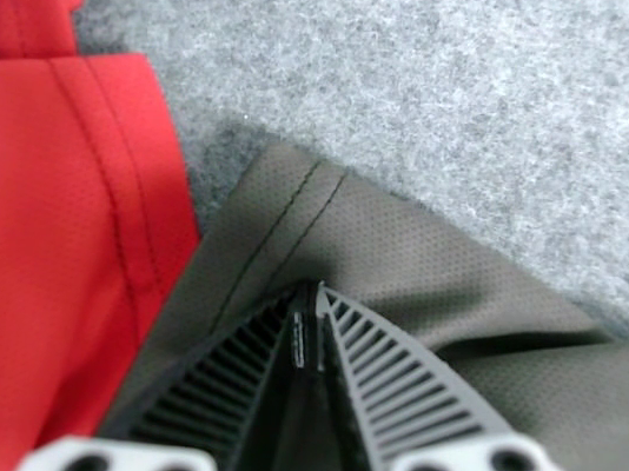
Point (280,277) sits 13.6 centimetres from the camera.
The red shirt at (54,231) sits 12.4 centimetres from the camera.
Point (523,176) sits 15.1 centimetres from the camera.
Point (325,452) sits 13.5 centimetres from the camera.
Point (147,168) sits 13.7 centimetres from the camera.
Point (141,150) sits 13.6 centimetres from the camera.
